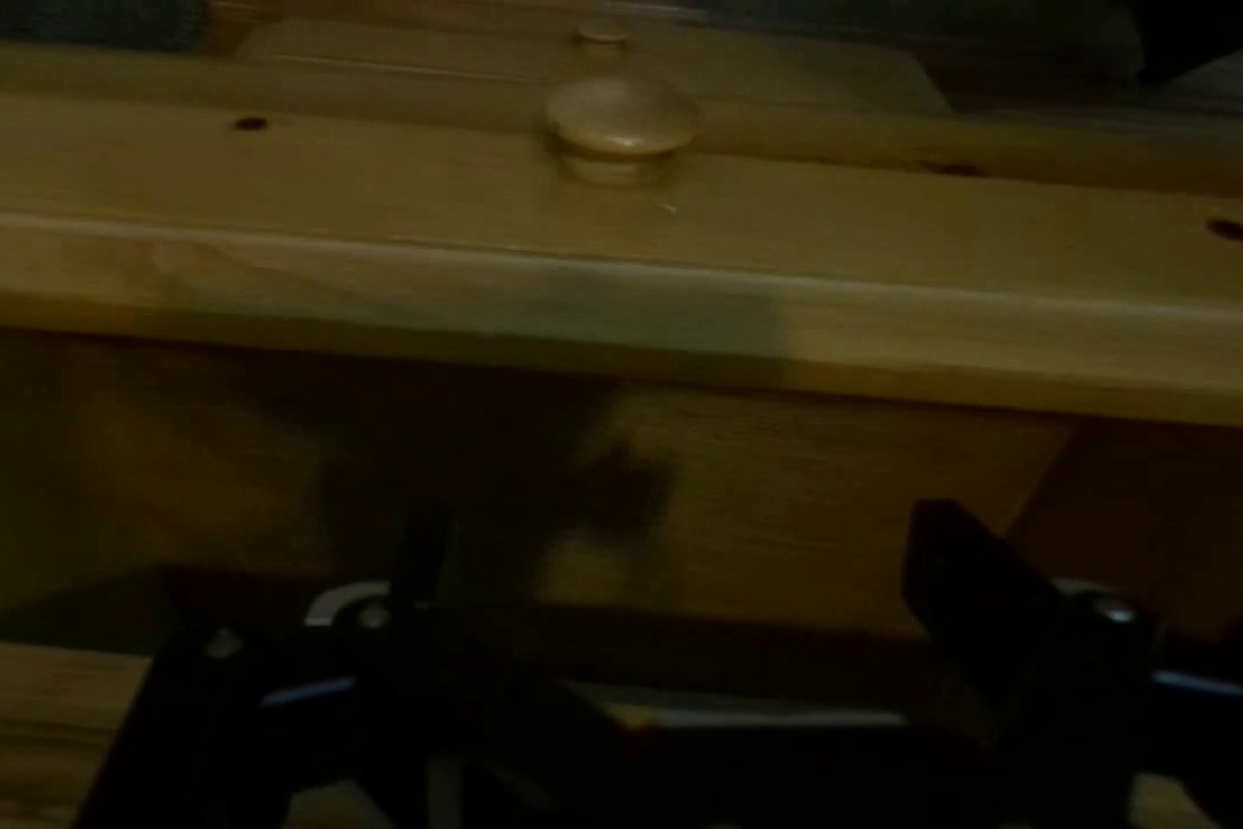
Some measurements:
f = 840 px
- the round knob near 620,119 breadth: 0.04 meters.
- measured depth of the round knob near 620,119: 0.24 meters.
